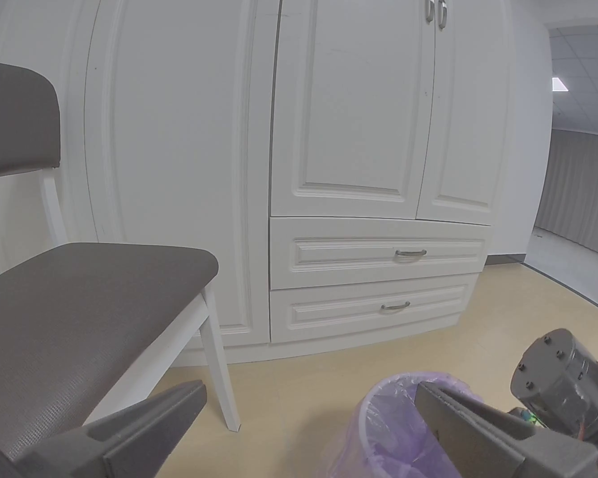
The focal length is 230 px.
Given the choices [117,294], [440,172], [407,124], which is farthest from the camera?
[440,172]

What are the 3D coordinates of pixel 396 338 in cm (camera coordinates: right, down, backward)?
(35.7, 35.6, -75.6)

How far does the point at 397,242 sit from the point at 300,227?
280 mm

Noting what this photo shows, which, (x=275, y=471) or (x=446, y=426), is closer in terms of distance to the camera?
(x=446, y=426)

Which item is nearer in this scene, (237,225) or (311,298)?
(237,225)

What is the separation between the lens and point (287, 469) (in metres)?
0.340

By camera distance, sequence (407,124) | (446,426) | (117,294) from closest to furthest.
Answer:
1. (446,426)
2. (117,294)
3. (407,124)

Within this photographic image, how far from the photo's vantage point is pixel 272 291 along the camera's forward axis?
57.5cm

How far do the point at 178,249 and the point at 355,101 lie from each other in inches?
18.45

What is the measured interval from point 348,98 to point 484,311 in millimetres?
1156

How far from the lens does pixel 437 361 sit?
64.3cm

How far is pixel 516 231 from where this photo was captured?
4.973ft

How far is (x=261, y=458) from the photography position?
0.361 metres

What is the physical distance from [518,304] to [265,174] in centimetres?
152.7

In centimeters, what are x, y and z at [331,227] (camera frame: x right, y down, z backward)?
(7.6, -2.9, -55.3)

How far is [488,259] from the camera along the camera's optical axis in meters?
1.567

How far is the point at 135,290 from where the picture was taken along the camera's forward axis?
7.95 inches

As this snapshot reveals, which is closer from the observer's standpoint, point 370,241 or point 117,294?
point 117,294

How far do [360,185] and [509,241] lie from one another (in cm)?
189.0

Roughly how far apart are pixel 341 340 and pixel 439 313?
407 mm

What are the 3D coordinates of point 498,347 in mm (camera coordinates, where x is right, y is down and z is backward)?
(809, 412, -675)

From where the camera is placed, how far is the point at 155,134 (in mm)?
412

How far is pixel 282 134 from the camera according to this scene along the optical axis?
18.56 inches
